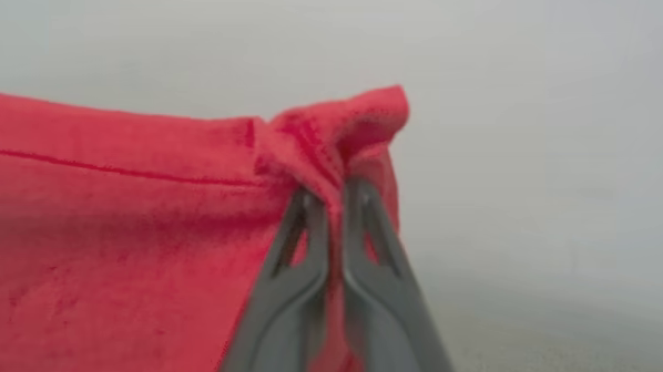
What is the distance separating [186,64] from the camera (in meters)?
0.574

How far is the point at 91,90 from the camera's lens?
635 mm

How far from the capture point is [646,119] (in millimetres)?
468

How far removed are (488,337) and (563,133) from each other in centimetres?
19.9

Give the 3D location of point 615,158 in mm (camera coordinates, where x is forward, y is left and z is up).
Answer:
(499, -263, 26)

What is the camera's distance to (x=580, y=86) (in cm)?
46.9

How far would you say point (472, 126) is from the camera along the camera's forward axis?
0.521 m

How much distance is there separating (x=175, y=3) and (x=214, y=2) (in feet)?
0.144

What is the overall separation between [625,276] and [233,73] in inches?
18.39

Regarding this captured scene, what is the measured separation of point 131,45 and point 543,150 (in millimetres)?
443

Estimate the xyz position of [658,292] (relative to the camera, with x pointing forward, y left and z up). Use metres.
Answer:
(0.572, -0.346, -0.113)

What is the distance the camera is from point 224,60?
557 millimetres

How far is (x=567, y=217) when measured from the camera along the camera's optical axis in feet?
1.809

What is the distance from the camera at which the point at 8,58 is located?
2.125ft

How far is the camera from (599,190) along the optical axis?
522mm

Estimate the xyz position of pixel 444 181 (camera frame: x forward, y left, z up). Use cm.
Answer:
(56.8, -11.7, 0.6)
